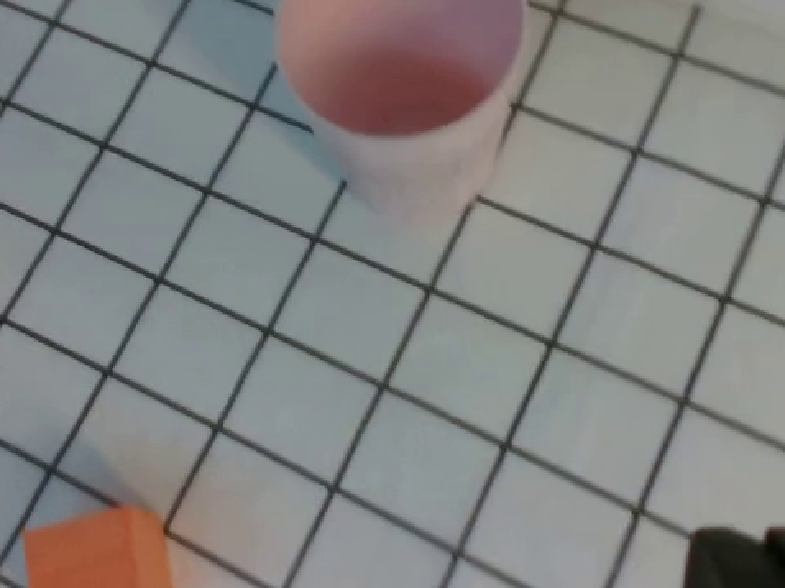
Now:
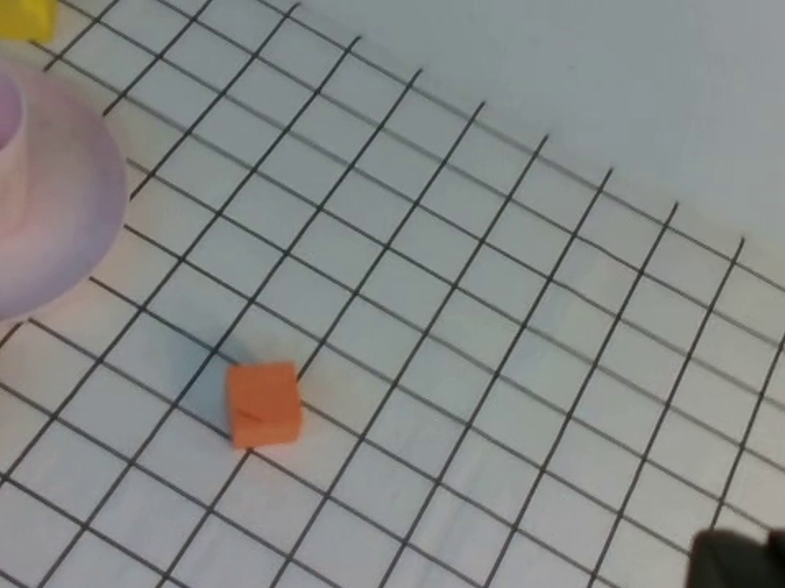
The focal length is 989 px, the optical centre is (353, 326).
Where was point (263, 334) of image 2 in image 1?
[125, 429]
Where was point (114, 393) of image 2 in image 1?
out of view
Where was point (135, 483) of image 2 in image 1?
out of view
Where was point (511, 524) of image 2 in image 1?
out of view
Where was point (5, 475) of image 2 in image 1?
out of view
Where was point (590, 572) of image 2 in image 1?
out of view
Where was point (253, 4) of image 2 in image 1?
out of view
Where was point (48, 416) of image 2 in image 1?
out of view
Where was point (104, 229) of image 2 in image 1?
out of view
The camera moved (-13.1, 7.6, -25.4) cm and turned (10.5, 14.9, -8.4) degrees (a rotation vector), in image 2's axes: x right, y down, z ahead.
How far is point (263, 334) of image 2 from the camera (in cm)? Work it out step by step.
In image 1: (125, 429)
Lens distortion: small
Without the rotation = (125, 429) rotated by (-10.5, -14.9, 8.4) degrees = (-214, 579)
Disparity in x = -214 - 263 = -477 px
Pixels from centre = -214 - 353 = -567 px
Depth = (focal length · move right - pixels from centre · move ahead) / disparity = (989 · (-13.1) - (-567) · (-25.4)) / (-477) = (-12955.9 - 14401.8) / (-477) = -27357.7 / (-477) = 57.4 cm
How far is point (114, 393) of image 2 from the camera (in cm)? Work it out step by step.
In image 1: out of view, so can't triangulate
Estimated depth ≈ 54.4 cm
